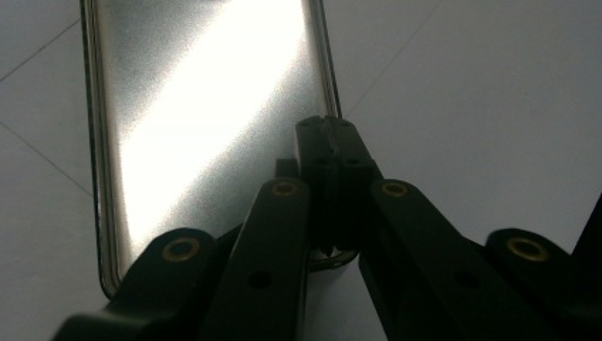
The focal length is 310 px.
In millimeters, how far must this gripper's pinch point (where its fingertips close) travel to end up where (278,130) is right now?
17

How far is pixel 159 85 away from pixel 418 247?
0.321 feet

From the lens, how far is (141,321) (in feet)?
0.136

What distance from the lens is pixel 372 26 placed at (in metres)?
0.127

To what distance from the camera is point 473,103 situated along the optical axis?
0.427ft

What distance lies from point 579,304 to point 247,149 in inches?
3.63

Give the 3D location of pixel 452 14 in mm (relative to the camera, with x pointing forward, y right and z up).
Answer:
(135, 67, 69)

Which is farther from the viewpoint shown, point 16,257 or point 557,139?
point 557,139

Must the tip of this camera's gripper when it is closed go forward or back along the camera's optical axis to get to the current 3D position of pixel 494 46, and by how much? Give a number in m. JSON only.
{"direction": "forward", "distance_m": 0.029}

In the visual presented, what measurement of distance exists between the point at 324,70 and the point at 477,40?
73 millimetres

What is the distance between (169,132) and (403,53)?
0.318ft

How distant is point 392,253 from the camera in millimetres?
61

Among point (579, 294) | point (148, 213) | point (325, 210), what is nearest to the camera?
point (579, 294)

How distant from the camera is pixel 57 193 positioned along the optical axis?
9.6cm

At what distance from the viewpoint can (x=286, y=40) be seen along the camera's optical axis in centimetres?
11.9

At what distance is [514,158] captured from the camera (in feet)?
0.428

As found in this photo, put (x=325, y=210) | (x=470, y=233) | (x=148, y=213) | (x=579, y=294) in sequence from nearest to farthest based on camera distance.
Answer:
1. (x=579, y=294)
2. (x=325, y=210)
3. (x=148, y=213)
4. (x=470, y=233)

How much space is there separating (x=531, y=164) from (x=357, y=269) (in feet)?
0.297

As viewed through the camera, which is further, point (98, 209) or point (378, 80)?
point (378, 80)

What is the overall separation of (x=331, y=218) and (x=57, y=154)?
9.0 cm

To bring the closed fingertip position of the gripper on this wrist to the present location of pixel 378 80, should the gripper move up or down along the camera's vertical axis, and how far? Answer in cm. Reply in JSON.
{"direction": "up", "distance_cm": 3.2}

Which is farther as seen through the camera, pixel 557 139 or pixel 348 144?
pixel 557 139

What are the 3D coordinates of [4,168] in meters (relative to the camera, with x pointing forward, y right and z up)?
(0.094, -0.091, 0.001)

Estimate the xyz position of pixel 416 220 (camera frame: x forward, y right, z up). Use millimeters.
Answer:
(61, 23, -10)

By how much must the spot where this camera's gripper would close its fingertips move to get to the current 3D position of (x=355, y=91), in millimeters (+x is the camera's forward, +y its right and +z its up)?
(13, 17, 26)

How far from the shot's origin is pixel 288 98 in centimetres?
11.6

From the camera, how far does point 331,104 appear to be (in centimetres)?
11.8
